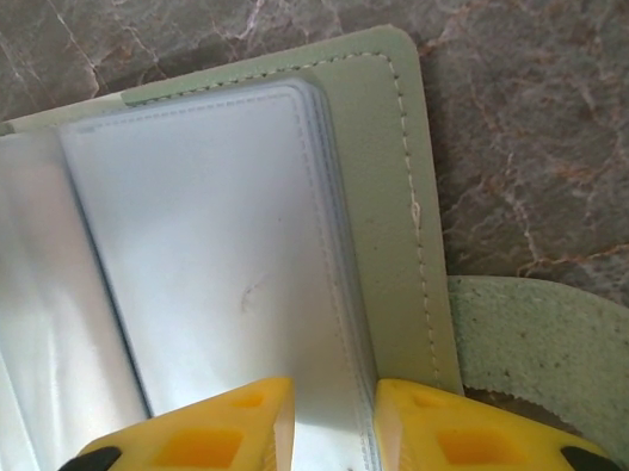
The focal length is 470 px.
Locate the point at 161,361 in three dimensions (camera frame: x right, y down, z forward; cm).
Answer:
(-3.7, 3.1, 11.7)

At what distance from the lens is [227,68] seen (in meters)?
0.083

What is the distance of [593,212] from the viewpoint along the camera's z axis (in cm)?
6.7

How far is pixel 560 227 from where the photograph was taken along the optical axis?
7.0 centimetres

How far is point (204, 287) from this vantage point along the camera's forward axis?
0.102 metres

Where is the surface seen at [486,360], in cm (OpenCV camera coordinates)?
(3.0, 2.2, 8.2)

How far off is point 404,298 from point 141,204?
0.059 m

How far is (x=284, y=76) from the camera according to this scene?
79 mm

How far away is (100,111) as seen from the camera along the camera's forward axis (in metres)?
0.100

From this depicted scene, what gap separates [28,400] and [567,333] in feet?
0.512

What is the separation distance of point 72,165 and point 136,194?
0.021 m

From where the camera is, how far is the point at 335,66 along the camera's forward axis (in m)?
0.074

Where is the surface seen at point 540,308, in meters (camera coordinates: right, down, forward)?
(0.037, 0.012, 0.074)

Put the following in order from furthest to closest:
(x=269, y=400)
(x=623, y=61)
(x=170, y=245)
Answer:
(x=170, y=245), (x=269, y=400), (x=623, y=61)

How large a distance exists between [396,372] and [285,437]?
24 millimetres

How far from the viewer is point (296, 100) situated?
0.255 ft

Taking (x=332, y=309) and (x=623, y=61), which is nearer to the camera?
(x=623, y=61)

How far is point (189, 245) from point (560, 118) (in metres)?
0.073

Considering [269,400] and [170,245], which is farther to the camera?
[170,245]

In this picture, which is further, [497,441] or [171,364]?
[171,364]

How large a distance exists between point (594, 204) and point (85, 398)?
0.455ft

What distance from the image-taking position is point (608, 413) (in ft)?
0.246

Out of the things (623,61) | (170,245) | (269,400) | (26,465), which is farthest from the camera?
(26,465)
